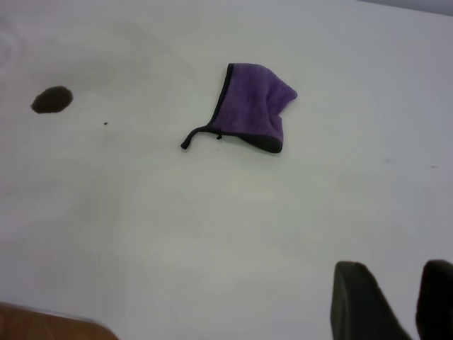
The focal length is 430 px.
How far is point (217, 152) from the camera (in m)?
0.553
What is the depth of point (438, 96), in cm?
61.6
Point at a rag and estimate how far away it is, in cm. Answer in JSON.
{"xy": [254, 105], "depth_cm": 57.0}
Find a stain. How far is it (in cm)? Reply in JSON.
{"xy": [51, 100], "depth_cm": 58.1}
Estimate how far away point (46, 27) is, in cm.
64.5
